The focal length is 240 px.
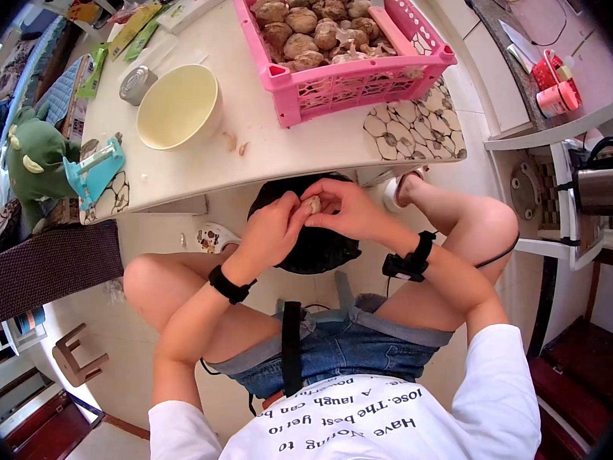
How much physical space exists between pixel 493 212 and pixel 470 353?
245mm

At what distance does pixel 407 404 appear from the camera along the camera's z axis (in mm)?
176

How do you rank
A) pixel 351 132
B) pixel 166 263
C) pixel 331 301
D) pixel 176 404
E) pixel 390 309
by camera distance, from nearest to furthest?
pixel 176 404 < pixel 351 132 < pixel 166 263 < pixel 390 309 < pixel 331 301

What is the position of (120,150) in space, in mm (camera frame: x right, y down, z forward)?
(-304, -134, 282)

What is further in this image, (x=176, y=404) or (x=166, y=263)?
(x=166, y=263)

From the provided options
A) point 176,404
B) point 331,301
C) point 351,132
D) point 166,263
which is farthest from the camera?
point 331,301

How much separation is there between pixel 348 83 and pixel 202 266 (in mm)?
386

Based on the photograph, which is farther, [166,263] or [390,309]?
[390,309]

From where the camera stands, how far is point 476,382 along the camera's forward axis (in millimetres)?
151

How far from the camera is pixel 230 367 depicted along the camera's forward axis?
0.352 meters

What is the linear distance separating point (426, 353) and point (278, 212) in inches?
14.63

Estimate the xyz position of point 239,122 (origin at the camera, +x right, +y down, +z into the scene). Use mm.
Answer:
(-90, -146, 287)

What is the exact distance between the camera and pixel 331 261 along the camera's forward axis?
0.498 m

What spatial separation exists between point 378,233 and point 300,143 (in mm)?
156

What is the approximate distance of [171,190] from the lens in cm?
29.3

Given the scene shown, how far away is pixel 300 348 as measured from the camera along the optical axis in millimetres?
375

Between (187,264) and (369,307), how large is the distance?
0.391m

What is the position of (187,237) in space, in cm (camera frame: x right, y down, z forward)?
(-42.7, 2.5, 77.4)

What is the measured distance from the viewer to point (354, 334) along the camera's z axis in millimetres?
413

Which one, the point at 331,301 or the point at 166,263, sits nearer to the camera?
the point at 166,263

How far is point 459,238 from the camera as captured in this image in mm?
346

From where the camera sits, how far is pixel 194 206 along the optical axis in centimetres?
74.0

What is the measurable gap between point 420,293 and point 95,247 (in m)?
1.064
